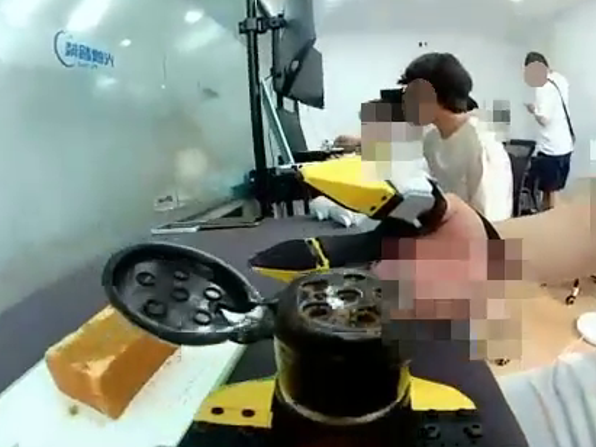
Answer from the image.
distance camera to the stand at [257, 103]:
0.929 m
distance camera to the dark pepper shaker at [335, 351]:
0.068 m
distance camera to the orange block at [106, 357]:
0.162 m
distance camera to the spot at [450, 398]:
0.077 m
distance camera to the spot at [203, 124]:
1.363 m
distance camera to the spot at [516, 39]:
2.279 m
